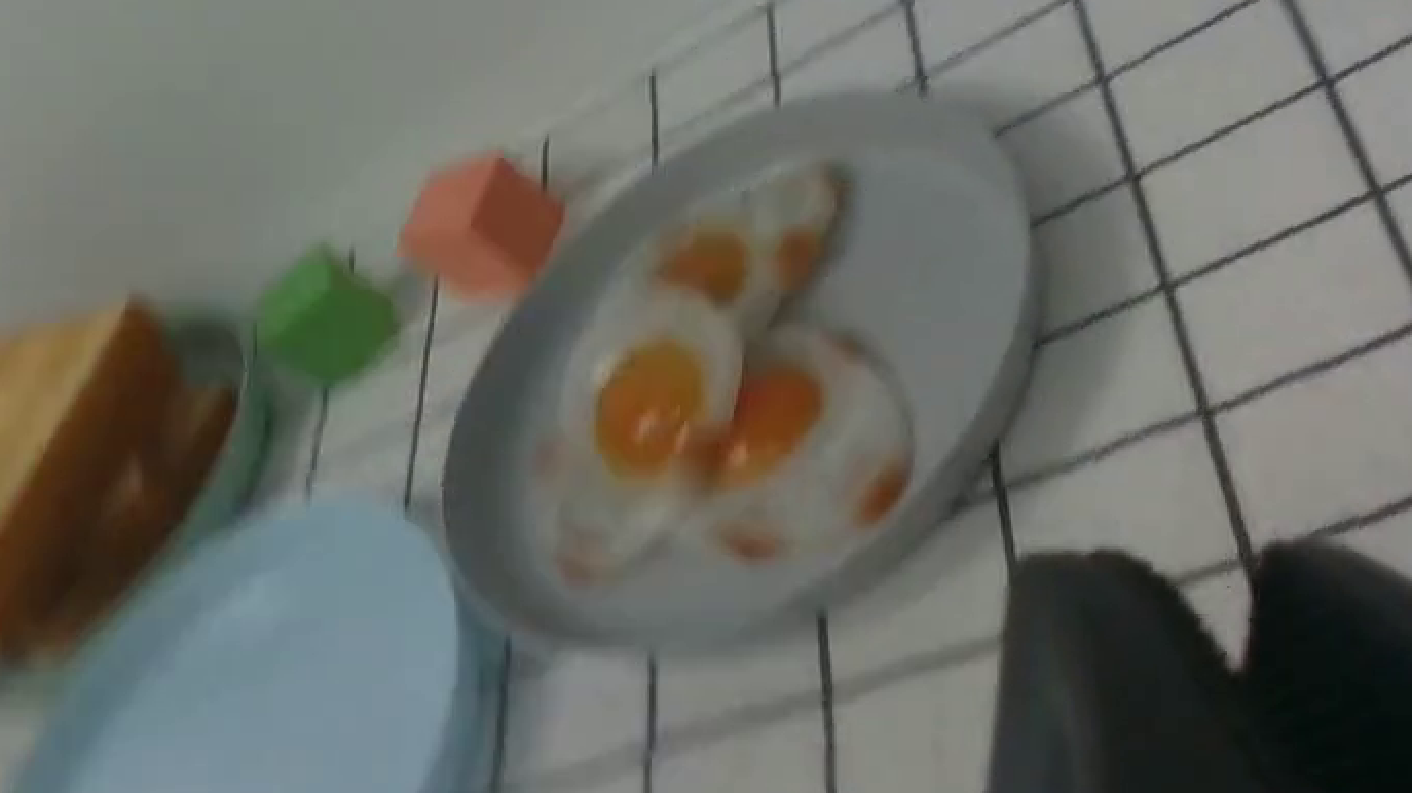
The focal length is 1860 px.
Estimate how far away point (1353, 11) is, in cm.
44.2
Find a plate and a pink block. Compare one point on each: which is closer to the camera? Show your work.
Plate: at (921, 286), depth ≈ 48.3 cm
Pink block: at (481, 224), depth ≈ 60.6 cm
Compare the depths: 48.3 < 60.6
Answer: plate
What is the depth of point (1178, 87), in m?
0.467
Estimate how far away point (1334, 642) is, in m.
0.096
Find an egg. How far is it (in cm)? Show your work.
Position in the image: (656, 364)
Edges: (585, 581), (682, 291)
Size in pixels = √((682 - 585)² + (581 - 291)²) = 306 px
Physical size ≈ 8.3 cm
Distance from the camera = focal length × physical size / size in pixels = 1860 × 8.3 / 306 = 50.5 cm
